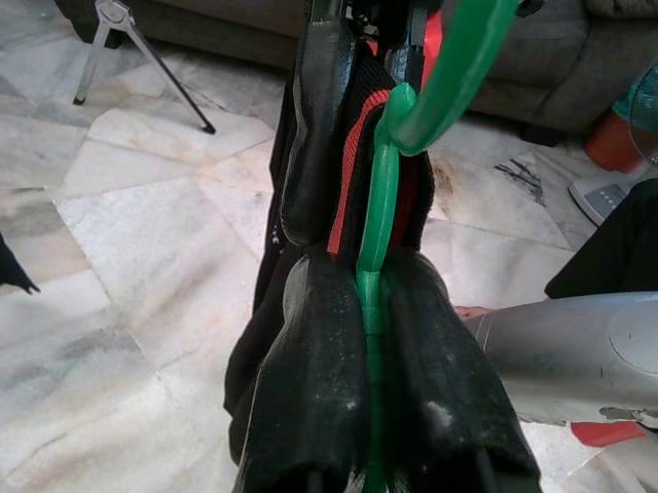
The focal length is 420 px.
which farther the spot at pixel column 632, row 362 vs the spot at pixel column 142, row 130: The spot at pixel column 142, row 130.
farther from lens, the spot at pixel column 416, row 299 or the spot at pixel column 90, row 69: The spot at pixel column 90, row 69.
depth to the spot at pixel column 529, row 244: 119.5 cm.
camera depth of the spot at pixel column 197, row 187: 111.8 cm.
